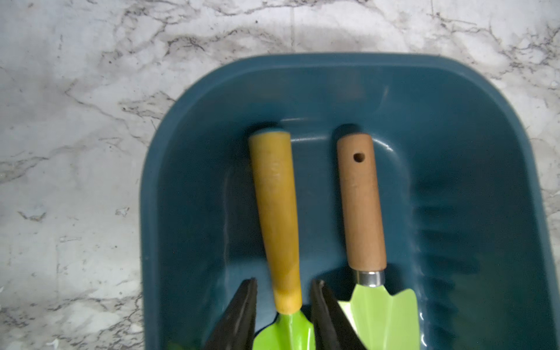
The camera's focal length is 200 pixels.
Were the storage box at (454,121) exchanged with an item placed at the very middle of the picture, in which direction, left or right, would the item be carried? Right
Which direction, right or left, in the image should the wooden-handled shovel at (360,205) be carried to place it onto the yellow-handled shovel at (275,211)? Left
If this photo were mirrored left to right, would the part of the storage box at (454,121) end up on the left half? Yes
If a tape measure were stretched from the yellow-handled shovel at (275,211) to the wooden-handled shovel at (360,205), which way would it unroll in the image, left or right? Right
